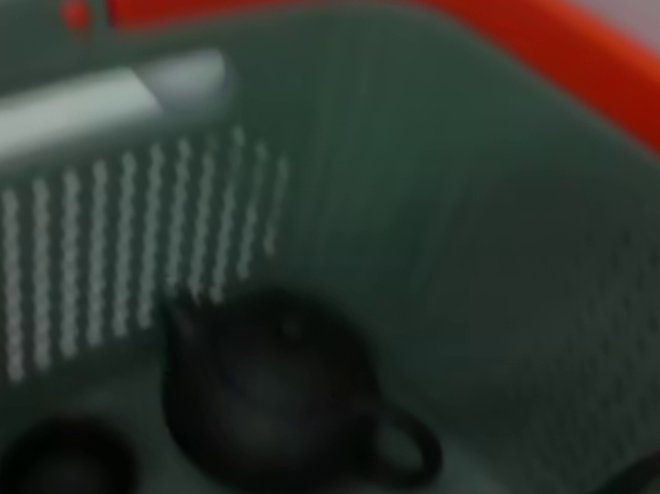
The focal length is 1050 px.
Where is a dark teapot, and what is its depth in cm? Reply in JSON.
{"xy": [275, 407], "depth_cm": 35.2}
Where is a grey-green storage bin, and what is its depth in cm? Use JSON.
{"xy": [405, 137], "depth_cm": 37.3}
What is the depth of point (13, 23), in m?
0.28
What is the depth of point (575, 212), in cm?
32.6
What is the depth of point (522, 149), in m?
0.33
